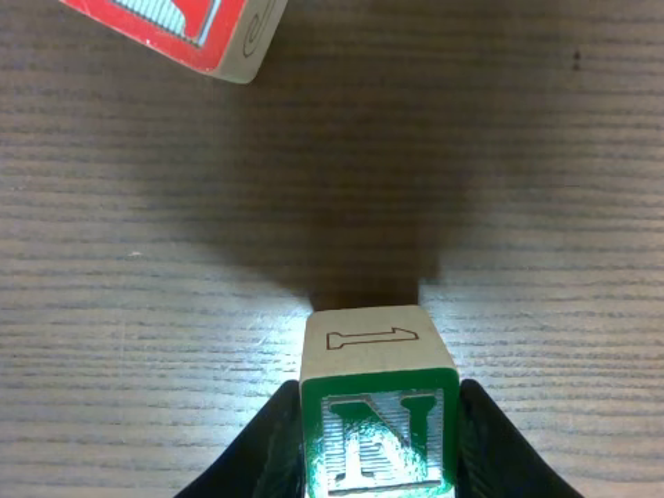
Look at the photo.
- Would point (458, 453) be more than 30 mm from the camera in this shot?
- yes
- Would point (451, 159) be more than 250 mm from the camera in this shot?
- no
- Would point (235, 336) be more than 69 mm from the camera in this shot?
- yes
- Would point (471, 195) be more than 80 mm from the camera in this shot?
- yes
- Would point (289, 415) be more than 40 mm from the camera in this shot?
- yes
- Would point (112, 231) be more than 50 mm from the camera in this shot?
- yes
- Tell me how far into the scene point (245, 71) sits, measured from the camera.
- about 94 mm
- dist point (235, 336) to point (451, 159)?
- about 73 mm
